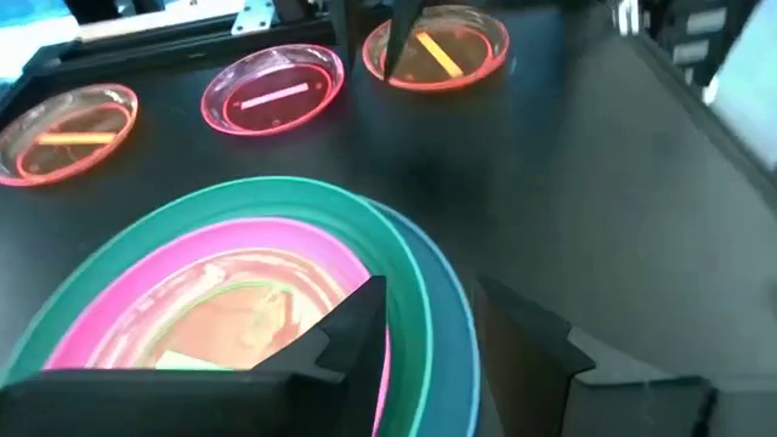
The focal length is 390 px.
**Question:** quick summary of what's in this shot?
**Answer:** A stack of colorful plates sits on a dark table under a black gripper, with three small translucent dishes lined up behind it.

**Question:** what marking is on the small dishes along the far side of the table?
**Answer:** a straight strip across the middle

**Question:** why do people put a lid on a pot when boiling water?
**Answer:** A lid traps heat so the water boils faster.

**Question:** What's the approach-axis offset to the spot at (225, 322) from the fingertips? Measure in cm. Digits only.
**Answer:** 11.0

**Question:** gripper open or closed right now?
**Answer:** The gripper is open, with a gap between its two black fingers.

**Question:** vertical distance from gripper axis to the spot at (225, 322) (tool frame)? Measure in cm. Digits only. Count down as positive.
**Answer:** 8.6

